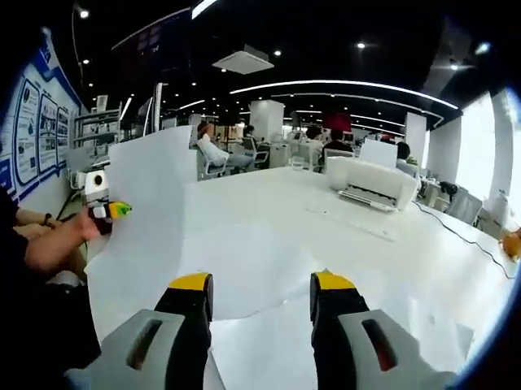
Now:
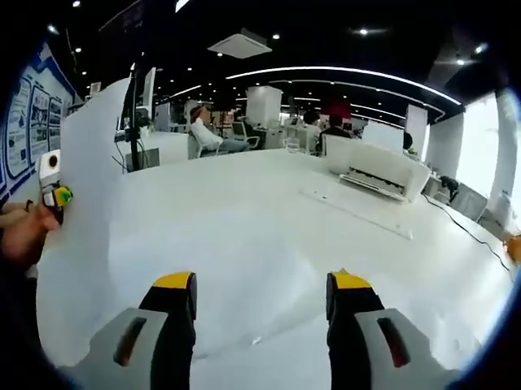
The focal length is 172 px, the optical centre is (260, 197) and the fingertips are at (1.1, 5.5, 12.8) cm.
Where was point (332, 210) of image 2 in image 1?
[331, 222]
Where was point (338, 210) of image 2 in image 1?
[337, 223]
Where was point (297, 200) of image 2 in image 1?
[303, 215]
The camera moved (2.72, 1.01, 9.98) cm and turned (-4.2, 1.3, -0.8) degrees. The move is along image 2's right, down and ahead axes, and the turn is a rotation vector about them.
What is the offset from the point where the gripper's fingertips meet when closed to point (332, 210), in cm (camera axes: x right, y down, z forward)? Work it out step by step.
In image 1: (331, 222)
Lens distortion: small
Without the rotation = (331, 222) rotated by (4.2, -1.3, 0.8) degrees = (326, 210)
Disparity in x = 326 - 332 = -6 px, too small to triangulate
Depth ~ 33.9 cm
Right of the camera ~ 15.1 cm
Down from the camera ~ 2.6 cm
Offset = (right, down, depth) - fingertips = (15.1, 2.6, 33.9) - (1.1, 5.5, 12.8) = (14.0, -2.9, 21.1) cm
Between the fingers? no
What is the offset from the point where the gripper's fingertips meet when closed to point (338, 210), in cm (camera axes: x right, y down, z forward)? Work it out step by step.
In image 1: (337, 223)
Lens distortion: small
Without the rotation = (337, 223) rotated by (4.2, -1.3, 0.8) degrees = (331, 211)
Disparity in x = 331 - 338 = -7 px, too small to triangulate
Depth ~ 33.9 cm
Right of the camera ~ 16.5 cm
Down from the camera ~ 2.8 cm
Offset = (right, down, depth) - fingertips = (16.5, 2.8, 33.9) - (1.1, 5.5, 12.8) = (15.4, -2.7, 21.1) cm
Between the fingers? no
